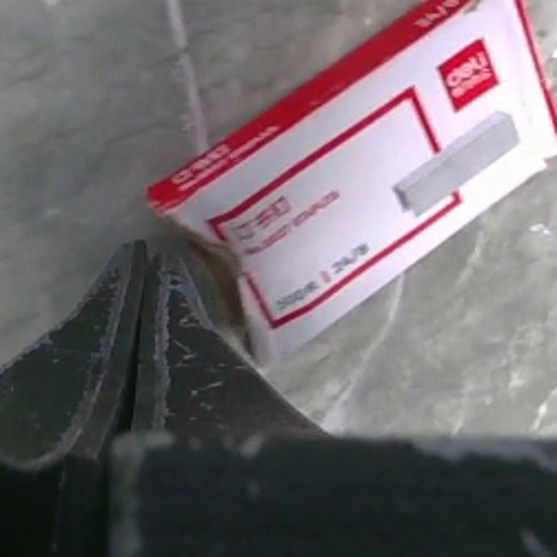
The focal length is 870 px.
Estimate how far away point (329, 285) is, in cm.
15.6
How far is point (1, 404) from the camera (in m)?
0.081
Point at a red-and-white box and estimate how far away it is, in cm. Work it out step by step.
Location: (433, 120)
Edges: (236, 258), (535, 54)
Apparent size = √((535 − 236)² + (258 − 54)²) = 362 px
Real size ≈ 6.5 cm
Depth = focal length × real size / apparent size = 870 × 6.5 / 362 = 15.6 cm
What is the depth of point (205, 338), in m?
0.102
